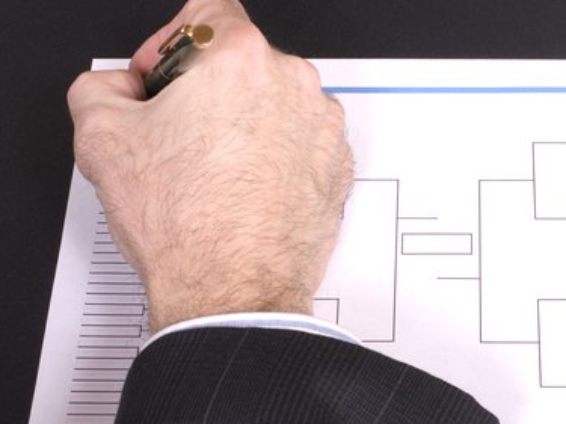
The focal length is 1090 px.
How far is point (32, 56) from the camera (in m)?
0.45
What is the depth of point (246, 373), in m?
0.32
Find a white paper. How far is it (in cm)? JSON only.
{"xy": [553, 302], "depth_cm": 40.2}
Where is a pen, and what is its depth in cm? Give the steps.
Pixel: (177, 56)
Edges: (147, 97), (204, 26)
Apparent span = sqrt((204 - 147)^2 + (97 - 26)^2) = 91 px
Actual span ≈ 3.1 cm
Depth = focal length * actual span / apparent span = 1090 * 3.1 / 91 = 37.1 cm
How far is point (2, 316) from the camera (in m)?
0.41
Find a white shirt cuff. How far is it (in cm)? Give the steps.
Pixel: (260, 323)
Edges: (151, 335), (353, 335)
Apparent span = 353 - 151 = 202 px
Actual span ≈ 6.3 cm
Depth = focal length * actual span / apparent span = 1090 * 6.3 / 202 = 34.0 cm
